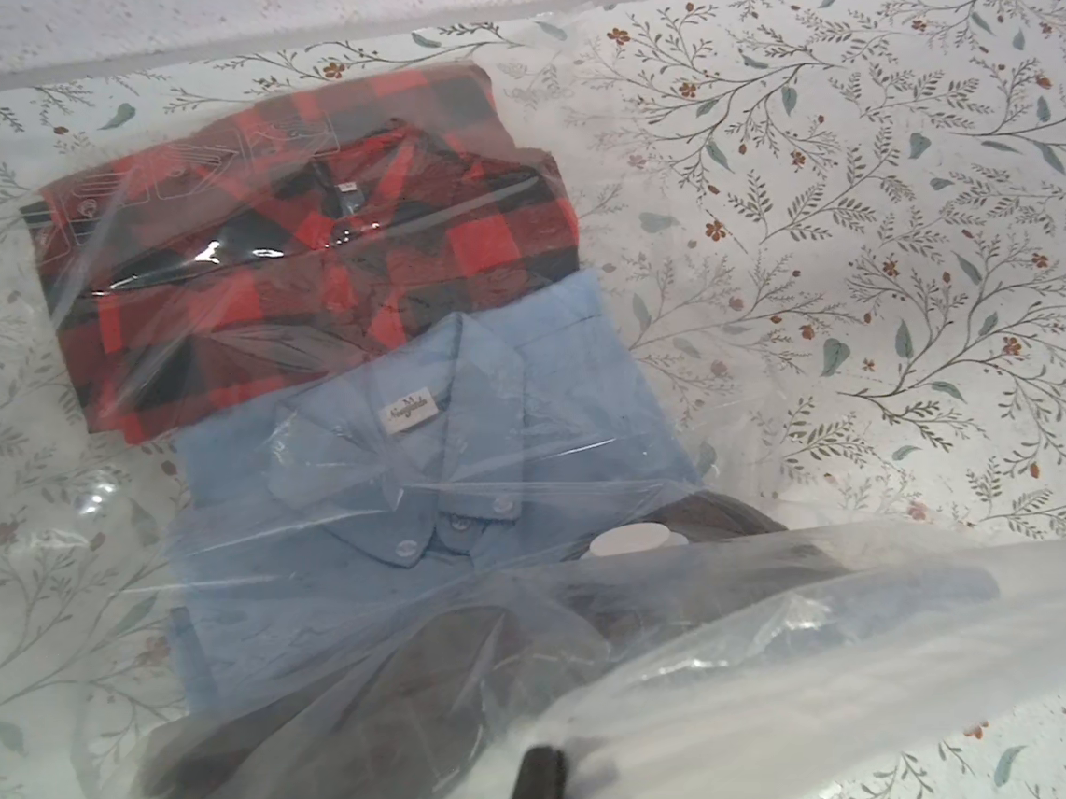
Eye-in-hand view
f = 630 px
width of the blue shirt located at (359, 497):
13.5 cm
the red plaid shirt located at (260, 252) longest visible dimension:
31.8 cm
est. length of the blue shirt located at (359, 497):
28.9 cm
